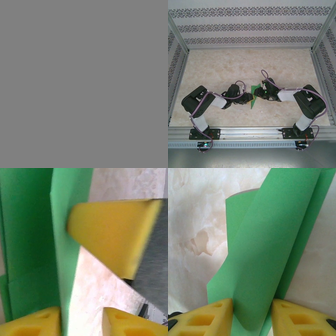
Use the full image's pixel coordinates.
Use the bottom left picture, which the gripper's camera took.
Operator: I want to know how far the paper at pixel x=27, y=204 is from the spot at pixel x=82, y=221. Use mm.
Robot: ~29 mm
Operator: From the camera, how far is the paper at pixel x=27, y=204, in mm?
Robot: ~90 mm
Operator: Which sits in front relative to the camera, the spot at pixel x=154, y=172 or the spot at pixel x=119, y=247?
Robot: The spot at pixel x=119, y=247
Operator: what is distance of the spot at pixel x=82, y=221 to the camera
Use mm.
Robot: ~85 mm
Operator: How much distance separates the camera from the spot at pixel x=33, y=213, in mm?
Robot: ~94 mm
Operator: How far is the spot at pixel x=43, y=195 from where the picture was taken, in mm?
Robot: ~98 mm
